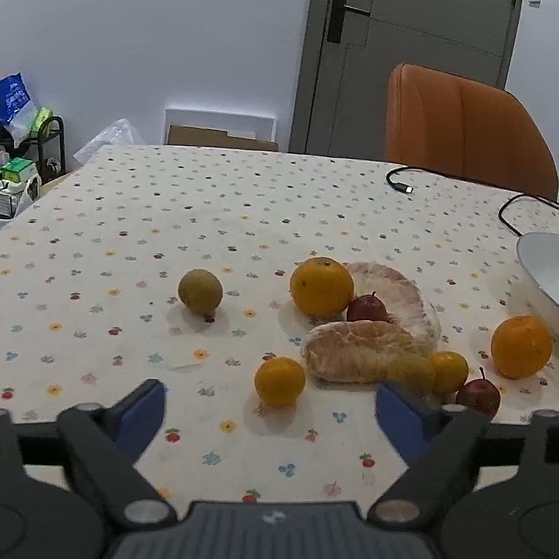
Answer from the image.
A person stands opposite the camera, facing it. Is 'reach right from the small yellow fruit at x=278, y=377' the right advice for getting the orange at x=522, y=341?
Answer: no
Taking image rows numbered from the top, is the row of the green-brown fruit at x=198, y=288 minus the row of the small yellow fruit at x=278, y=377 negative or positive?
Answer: negative
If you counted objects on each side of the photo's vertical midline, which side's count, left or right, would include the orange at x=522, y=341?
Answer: right
